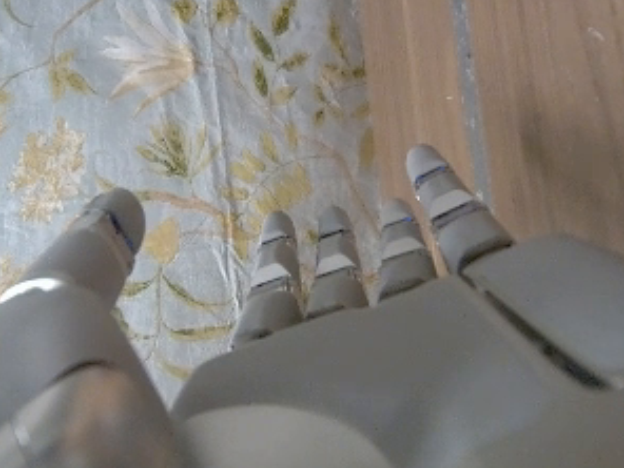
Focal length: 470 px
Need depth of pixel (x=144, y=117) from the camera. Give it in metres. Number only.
0.464
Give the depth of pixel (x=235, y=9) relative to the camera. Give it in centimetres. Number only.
49.4
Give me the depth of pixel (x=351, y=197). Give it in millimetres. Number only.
513
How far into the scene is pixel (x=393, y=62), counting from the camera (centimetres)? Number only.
41.5
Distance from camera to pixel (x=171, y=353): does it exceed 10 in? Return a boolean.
True
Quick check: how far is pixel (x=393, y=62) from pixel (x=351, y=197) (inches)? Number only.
5.7
